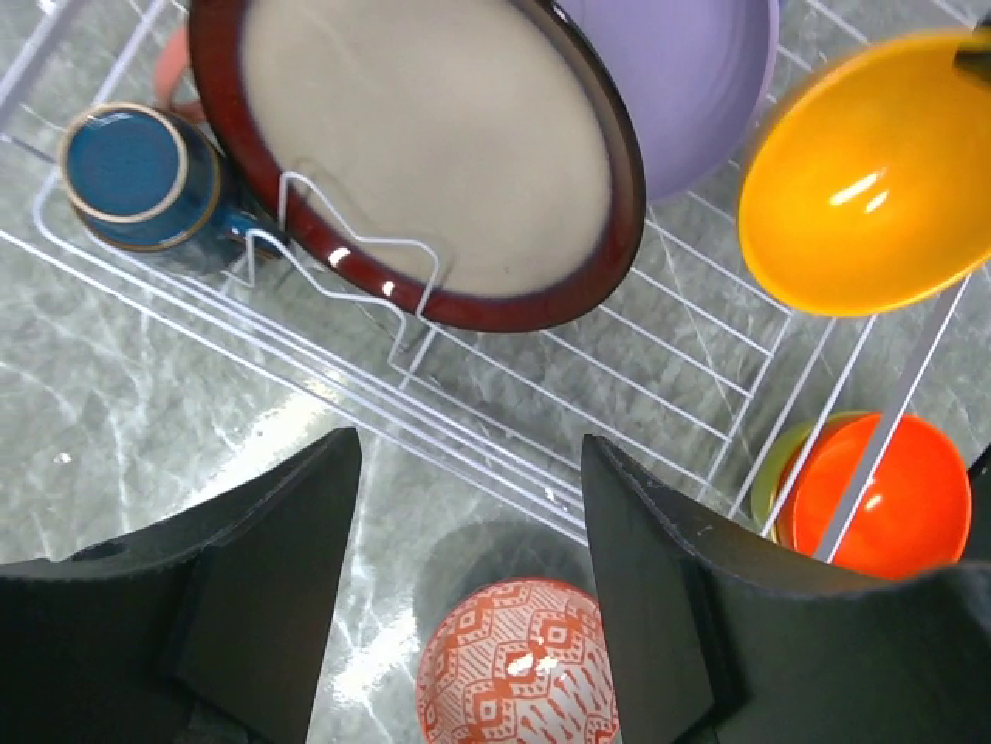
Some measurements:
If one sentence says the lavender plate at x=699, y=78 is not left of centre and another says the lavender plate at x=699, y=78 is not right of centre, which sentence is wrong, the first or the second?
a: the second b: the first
a
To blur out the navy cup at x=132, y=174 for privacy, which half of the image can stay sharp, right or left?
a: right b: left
a
